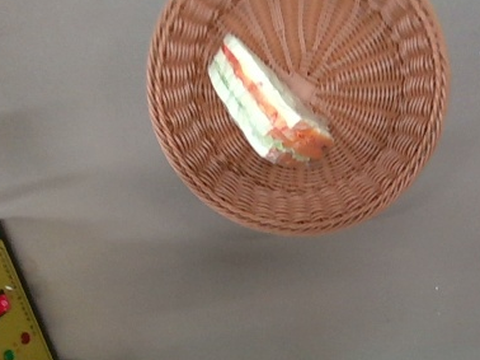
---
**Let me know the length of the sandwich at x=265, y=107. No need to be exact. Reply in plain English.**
Measured along its longest side, the sandwich at x=265, y=107 is about 6 in.

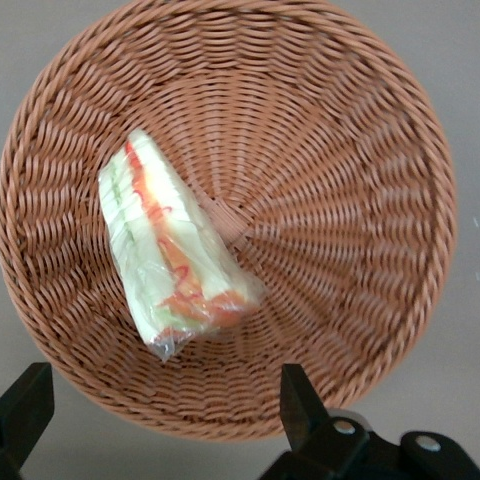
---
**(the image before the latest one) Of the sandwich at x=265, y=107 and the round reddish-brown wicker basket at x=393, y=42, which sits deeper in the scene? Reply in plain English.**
Comparing the sandwich at x=265, y=107 with the round reddish-brown wicker basket at x=393, y=42, the object at greater depth is the round reddish-brown wicker basket.

